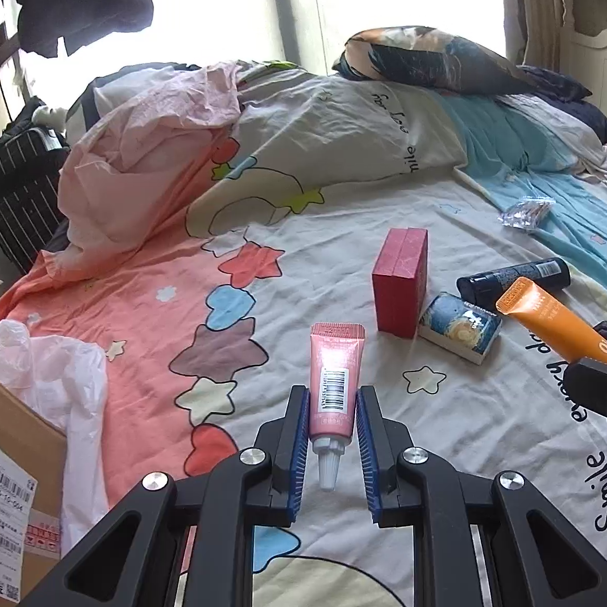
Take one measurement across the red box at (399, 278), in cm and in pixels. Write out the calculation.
Actual span ≈ 9.3 cm
Endpoints: (396, 336), (402, 228)
Span in pixels = √((402 - 396)² + (336 - 228)²) = 108 px
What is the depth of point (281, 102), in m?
0.43
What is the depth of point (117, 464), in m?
0.21
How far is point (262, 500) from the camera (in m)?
0.07
